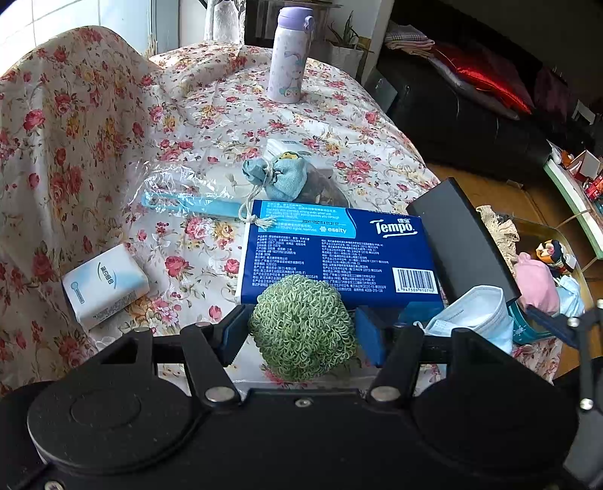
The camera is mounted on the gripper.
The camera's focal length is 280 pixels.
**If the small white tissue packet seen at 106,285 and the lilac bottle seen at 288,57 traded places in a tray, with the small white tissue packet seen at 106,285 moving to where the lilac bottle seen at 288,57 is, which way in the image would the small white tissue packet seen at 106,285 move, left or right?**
right

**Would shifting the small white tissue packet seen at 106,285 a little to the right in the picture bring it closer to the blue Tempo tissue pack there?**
yes

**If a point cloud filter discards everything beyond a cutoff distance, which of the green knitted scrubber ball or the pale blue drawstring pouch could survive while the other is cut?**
the green knitted scrubber ball

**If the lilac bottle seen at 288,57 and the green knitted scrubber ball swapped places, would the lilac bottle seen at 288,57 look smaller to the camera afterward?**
no

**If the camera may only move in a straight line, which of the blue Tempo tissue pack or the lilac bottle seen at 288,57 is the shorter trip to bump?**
the blue Tempo tissue pack

